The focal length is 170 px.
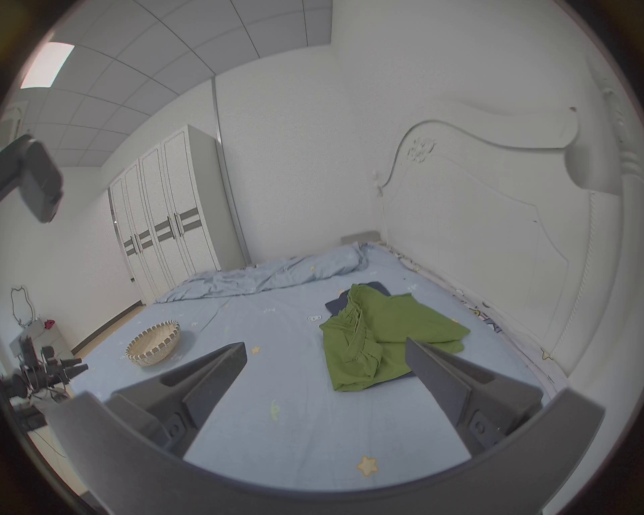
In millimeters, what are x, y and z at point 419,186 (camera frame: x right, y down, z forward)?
(437, -318, 672)

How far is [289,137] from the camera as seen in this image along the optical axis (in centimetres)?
164.8

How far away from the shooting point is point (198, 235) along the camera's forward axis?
4.764 ft

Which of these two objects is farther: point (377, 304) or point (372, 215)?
point (372, 215)

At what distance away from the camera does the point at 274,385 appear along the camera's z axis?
0.367 meters

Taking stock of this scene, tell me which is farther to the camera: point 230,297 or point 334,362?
point 230,297

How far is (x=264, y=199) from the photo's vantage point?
1.855 meters

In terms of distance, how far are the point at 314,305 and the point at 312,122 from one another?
6.167 ft

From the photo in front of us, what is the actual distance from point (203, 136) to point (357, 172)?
5.680 feet

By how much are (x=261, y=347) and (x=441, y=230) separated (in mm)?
782

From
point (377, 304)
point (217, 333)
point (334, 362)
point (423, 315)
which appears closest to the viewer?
point (334, 362)

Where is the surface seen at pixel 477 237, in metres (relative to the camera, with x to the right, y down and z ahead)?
(0.470, -0.063, 0.411)

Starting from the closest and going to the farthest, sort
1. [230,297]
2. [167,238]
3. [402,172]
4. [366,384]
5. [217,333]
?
[366,384]
[217,333]
[402,172]
[230,297]
[167,238]

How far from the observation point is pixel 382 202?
4.038 feet

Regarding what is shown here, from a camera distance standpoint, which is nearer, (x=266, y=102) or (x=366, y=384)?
(x=366, y=384)

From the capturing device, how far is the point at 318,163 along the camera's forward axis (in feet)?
5.677

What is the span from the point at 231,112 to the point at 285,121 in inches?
27.34

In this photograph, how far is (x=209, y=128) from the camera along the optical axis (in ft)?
5.154

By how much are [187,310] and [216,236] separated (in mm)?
901

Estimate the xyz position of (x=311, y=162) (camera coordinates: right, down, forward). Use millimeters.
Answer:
(-106, -1033, 1728)

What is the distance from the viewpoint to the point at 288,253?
2.019m

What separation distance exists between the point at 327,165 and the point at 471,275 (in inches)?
67.29

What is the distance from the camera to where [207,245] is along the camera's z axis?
148.3 cm
